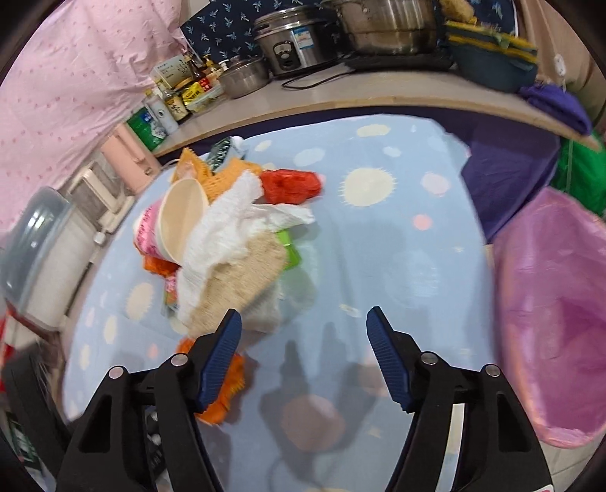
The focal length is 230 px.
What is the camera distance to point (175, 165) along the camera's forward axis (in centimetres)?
64.0

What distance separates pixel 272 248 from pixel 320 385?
109mm

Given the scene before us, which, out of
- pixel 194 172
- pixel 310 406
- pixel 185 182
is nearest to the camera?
pixel 310 406

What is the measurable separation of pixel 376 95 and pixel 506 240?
1.109ft

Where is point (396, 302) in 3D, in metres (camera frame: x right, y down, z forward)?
(0.073, 0.038, 0.175)

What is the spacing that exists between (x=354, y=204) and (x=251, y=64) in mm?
710

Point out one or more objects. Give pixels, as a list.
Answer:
- pink-lined bin (553, 322)

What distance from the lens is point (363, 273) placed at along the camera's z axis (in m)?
0.198

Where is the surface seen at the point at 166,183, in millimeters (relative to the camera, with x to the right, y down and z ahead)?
(-334, -171, 476)

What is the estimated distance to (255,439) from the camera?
14.0 cm

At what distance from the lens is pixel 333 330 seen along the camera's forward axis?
178 millimetres

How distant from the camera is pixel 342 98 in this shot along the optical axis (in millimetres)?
368

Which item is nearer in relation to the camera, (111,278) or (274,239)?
(274,239)

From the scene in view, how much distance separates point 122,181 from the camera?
23.78 inches

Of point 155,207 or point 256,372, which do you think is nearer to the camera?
point 256,372

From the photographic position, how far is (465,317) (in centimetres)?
15.0

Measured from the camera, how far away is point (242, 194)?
7.73 inches

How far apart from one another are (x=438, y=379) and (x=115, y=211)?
31.99 inches
